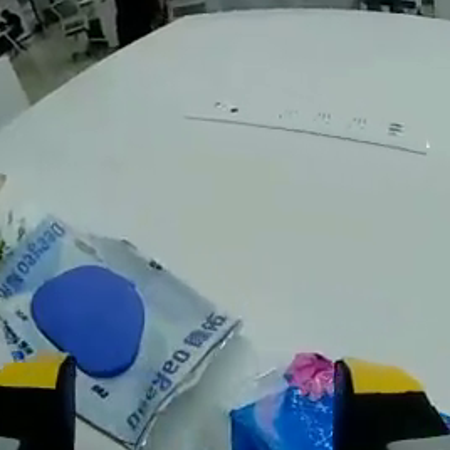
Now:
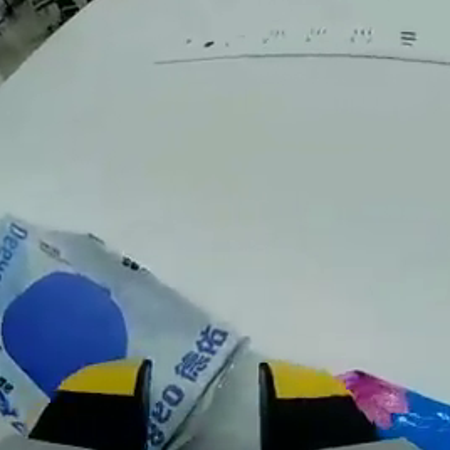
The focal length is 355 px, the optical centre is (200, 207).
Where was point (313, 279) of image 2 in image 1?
[291, 294]
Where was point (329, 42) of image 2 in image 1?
[332, 125]
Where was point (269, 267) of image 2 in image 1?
[260, 283]
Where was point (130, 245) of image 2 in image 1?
[158, 253]
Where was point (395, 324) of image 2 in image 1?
[347, 330]
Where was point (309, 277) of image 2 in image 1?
[289, 292]
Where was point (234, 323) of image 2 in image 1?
[232, 312]
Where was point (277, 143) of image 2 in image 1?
[278, 197]
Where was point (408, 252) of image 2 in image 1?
[363, 284]
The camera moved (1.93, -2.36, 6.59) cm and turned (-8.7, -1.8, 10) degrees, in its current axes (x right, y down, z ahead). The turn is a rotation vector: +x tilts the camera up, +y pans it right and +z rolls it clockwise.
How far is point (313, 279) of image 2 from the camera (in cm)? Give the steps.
Same point in image 1: (291, 294)
Lens distortion: too large to triangulate
Estimated depth ~ 16.3 cm
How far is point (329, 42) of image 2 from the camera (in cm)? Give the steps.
Same point in image 1: (332, 125)
Lens distortion: too large to triangulate
Estimated depth ~ 27.1 cm
